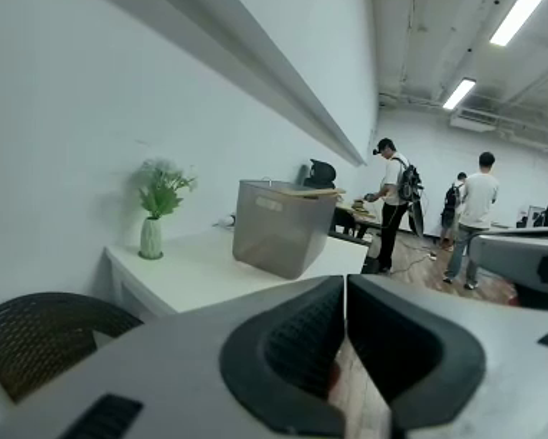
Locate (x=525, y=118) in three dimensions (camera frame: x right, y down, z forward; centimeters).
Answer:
(542.7, -194.6, 229.1)

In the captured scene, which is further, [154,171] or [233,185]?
[233,185]

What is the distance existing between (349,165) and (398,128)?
7.143 feet

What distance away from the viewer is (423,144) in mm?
3920

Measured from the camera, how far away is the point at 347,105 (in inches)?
69.28

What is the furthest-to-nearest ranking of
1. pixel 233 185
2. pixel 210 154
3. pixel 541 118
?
pixel 541 118 → pixel 233 185 → pixel 210 154

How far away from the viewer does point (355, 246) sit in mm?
996

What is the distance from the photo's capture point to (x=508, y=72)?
159.1 cm

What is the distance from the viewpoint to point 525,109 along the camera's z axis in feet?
7.103

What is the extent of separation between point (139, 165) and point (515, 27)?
2927mm

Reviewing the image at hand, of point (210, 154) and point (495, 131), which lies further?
point (495, 131)

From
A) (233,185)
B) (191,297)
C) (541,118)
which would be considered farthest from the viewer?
(541,118)

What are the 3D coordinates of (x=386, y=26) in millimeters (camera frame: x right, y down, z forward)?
(1349, -2540, 1847)

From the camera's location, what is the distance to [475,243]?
11.5 centimetres

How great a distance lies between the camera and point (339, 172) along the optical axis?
2849 mm

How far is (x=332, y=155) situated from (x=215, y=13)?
206.1 cm

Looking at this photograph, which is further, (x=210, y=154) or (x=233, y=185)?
(x=233, y=185)

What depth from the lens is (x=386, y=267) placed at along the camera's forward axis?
2.537 metres

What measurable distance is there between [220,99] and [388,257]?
2.582 metres

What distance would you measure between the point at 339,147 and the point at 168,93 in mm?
2365

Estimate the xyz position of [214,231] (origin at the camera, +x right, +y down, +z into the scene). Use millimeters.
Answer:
(-231, 50, 887)

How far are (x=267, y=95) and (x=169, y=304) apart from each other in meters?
0.956

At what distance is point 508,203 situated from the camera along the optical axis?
3067 mm
